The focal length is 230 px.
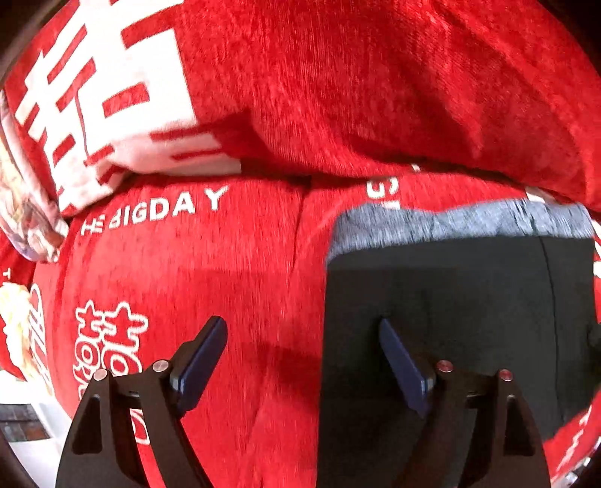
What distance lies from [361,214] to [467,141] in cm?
12.3

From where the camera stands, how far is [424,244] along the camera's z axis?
12.6 cm

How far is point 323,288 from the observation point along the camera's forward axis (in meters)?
0.202

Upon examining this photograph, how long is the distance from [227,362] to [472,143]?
29.4 cm

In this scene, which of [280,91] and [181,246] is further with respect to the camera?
[181,246]

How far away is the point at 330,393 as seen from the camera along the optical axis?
11.4 centimetres

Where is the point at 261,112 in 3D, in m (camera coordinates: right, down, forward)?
(-0.029, -0.103, 0.142)

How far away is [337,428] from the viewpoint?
0.337 feet

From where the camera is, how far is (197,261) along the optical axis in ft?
0.722

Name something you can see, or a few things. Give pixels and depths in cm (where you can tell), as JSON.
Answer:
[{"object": "pants", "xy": [451, 319]}, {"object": "red cover", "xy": [225, 282], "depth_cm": 21.4}]

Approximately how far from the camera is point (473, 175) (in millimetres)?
190

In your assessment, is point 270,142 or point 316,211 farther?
point 316,211

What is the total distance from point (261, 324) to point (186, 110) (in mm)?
194

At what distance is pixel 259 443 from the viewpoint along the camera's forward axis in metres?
0.163

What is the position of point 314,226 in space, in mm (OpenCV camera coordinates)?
(13, -29, 228)

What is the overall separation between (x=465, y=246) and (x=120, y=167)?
1.177 ft

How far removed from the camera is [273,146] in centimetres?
17.4

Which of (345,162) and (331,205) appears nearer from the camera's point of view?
(345,162)
